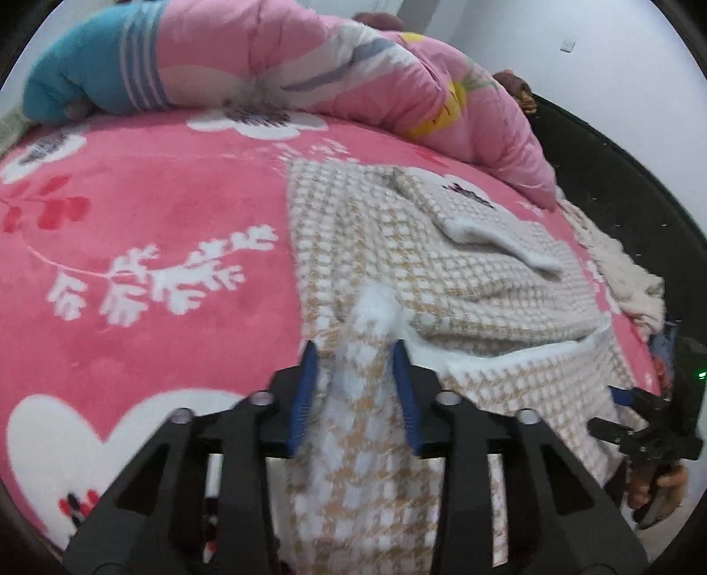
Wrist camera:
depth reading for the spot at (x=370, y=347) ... 131mm.
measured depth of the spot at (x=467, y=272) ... 195mm.
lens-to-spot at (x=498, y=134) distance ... 544mm.
